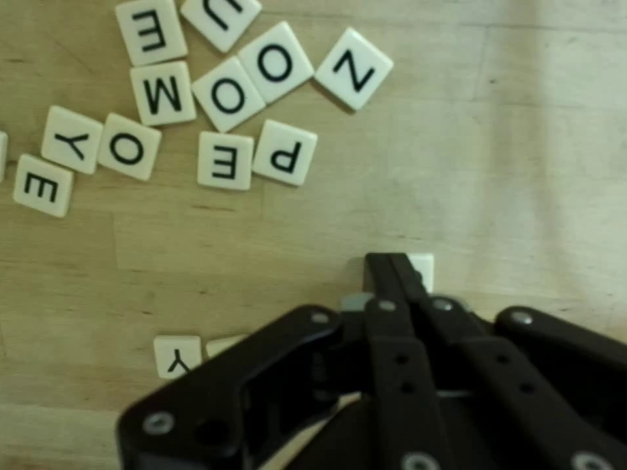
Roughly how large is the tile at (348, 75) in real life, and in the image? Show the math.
Actual size ≈ 1.9 cm
Edges: (334, 94), (373, 45)
Size in the image = √((373 − 334)² + (94 − 45)²) = 63 px
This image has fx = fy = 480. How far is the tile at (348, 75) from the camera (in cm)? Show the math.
Depth = focal length × actual size ÷ size in the image = 480 × 1.9 ÷ 63 = 14.5 cm
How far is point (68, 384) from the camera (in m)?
0.207
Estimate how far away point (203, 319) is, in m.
0.193
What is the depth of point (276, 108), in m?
0.162
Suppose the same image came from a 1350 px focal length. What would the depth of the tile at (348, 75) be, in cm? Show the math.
Depth = focal length × actual size ÷ size in the image = 1350 × 1.9 ÷ 63 = 40.7 cm
